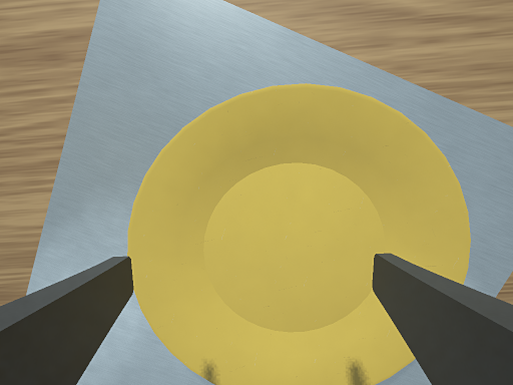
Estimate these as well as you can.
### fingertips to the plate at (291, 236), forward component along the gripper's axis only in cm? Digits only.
10.4

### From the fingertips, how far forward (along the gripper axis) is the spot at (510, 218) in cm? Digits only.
10.3

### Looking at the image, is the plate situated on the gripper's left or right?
right

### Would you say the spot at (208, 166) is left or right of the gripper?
left

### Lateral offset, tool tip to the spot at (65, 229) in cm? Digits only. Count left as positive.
15.9

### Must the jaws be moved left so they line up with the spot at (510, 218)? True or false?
False.

